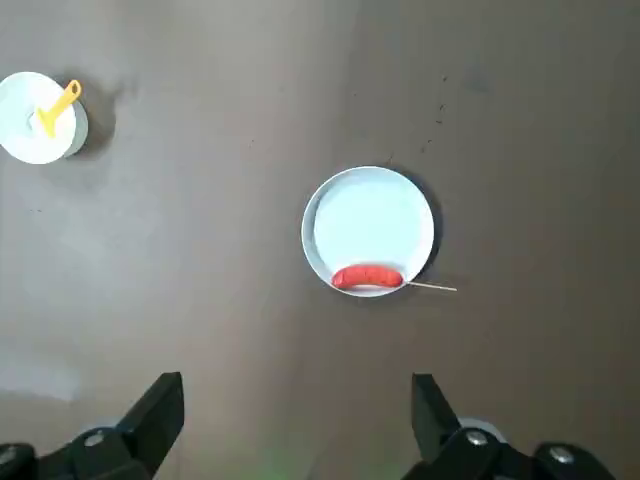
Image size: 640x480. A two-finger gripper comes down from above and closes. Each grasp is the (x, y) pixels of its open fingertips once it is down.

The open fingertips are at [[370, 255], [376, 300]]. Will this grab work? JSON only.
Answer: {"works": true}

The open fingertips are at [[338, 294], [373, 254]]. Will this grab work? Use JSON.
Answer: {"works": true}

